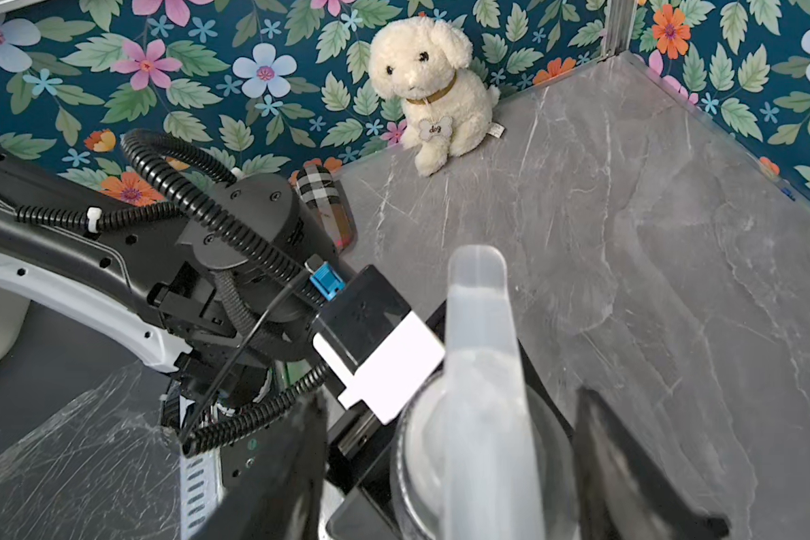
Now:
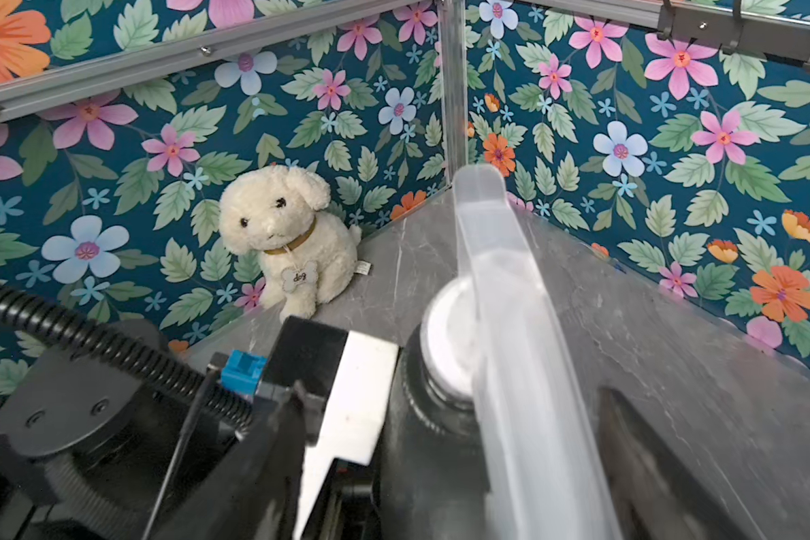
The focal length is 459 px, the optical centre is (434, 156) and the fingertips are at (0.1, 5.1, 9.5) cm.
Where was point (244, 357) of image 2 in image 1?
[331, 271]
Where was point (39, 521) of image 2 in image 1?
[217, 300]
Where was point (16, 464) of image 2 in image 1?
[199, 265]
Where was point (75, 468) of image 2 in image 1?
[233, 282]
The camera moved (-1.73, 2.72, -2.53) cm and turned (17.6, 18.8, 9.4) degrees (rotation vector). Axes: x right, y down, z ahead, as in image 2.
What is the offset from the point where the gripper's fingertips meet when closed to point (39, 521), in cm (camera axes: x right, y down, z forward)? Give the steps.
Match in image 1: (217, 300)
Lens distortion: small, but non-square pixels can throw off triangulation
Depth ≈ 19.3 cm
Right of the camera ≈ -16.7 cm
Down from the camera ≈ 14.3 cm
Offset = (right, down, depth) - fingertips = (-16.7, 14.3, 19.3) - (0.1, 5.1, 9.5) = (-16.8, 9.2, 9.8) cm
Would closing now pinch that exact spot? no
